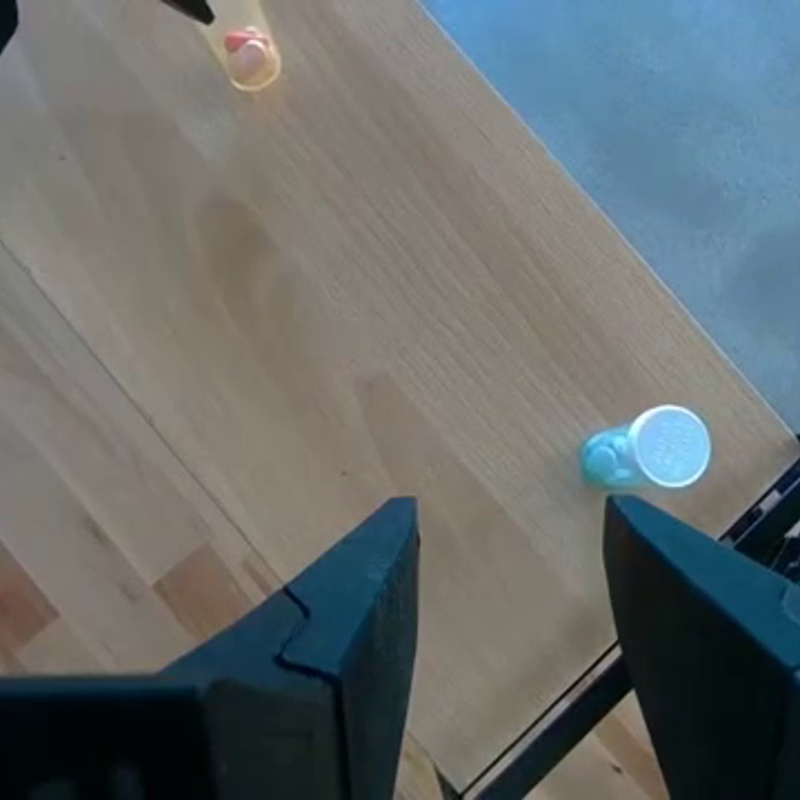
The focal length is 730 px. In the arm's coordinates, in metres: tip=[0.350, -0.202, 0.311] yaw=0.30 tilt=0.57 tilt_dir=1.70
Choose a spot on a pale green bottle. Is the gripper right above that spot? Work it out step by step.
Pale green bottle: at (645, 452)
Where the gripper would land: (435, 540)
Gap right in the picture ≈ 0.062 m
Gap up in the picture ≈ 0.027 m
Picture right, in the arm's axes = (cos(yaw), sin(yaw)) = (cos(0.30), sin(0.30)) = (0.955, 0.296)
Picture up, in the arm's axes = (-sin(yaw), cos(yaw)) = (-0.296, 0.955)
Move = gap right * picture right + gap up * picture up = 0.062 * (0.955, 0.296) + 0.027 * (-0.296, 0.955) = (0.051, 0.044) m
New position = tip + move = (0.350, -0.202) + (0.051, 0.044) = (0.401, -0.158) m
Distance to move = sqrt(0.051^2 + 0.044^2) = 0.067 m
Lined up (within 0.02 m)? 0.067 >= 0.02, so no
